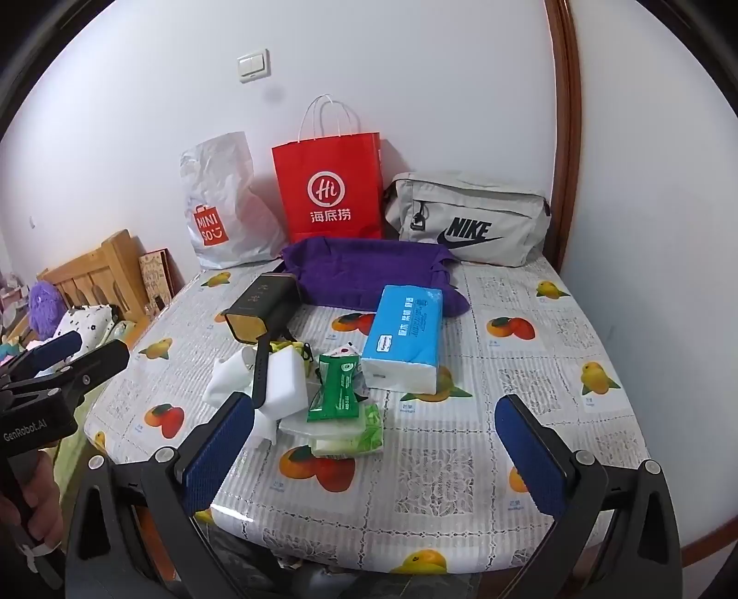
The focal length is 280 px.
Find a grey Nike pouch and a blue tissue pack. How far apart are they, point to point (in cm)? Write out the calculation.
Grey Nike pouch: at (485, 221), depth: about 54.2 cm
Blue tissue pack: at (401, 350), depth: about 32.2 cm
Gap in the image plane: about 31.0 cm
Depth gap = 54.2 - 32.2 = 22.0 cm
Total distance = sqrt(gap in the image plane^2 + depth gap^2) = sqrt(31.0^2 + 22.0^2) = 38.0 cm
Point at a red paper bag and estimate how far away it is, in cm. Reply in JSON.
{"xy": [329, 179], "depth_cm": 57.3}
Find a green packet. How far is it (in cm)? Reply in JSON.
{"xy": [334, 400], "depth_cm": 30.0}
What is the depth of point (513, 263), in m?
0.58
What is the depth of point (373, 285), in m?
0.53
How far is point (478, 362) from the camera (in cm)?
37.2
